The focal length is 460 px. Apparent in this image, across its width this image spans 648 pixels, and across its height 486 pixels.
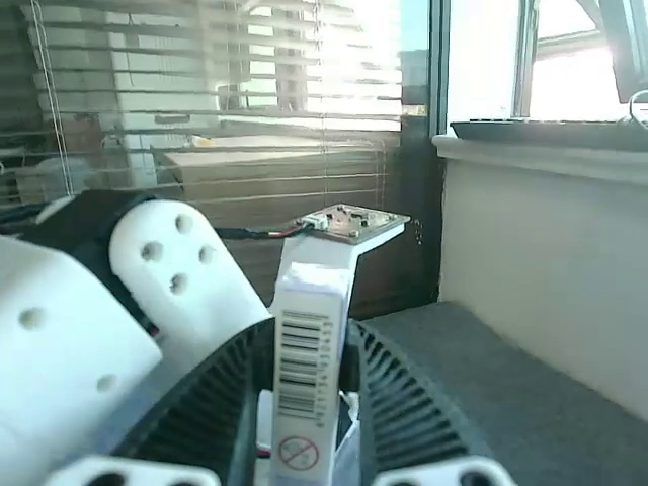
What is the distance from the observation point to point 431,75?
26.74 inches

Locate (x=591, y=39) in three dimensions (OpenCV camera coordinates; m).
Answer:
(0.582, -0.463, 1.038)

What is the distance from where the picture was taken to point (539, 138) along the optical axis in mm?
505

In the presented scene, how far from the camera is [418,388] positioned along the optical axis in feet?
0.320

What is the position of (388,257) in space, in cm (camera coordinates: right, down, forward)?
(8.7, 2.3, 75.0)

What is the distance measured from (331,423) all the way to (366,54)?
2.076ft

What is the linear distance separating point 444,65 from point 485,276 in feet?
1.048

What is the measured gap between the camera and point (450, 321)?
27.31 inches

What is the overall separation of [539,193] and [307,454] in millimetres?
521

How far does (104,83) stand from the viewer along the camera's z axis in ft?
1.720

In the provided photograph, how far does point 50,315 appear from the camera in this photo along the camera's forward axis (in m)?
0.085

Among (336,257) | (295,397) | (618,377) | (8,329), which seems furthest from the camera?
(618,377)

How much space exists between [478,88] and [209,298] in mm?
693

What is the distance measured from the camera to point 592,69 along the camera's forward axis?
1.002 metres

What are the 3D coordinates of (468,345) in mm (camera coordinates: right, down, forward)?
(182, 140, 626)

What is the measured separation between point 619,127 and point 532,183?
5.99 inches

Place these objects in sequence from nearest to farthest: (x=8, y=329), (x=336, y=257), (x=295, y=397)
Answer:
(x=8, y=329) → (x=295, y=397) → (x=336, y=257)

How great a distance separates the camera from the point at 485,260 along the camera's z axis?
2.187 ft

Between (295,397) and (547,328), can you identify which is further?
(547,328)

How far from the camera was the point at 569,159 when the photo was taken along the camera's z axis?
1.584 feet

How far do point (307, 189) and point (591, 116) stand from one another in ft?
1.210

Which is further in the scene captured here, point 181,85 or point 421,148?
point 421,148
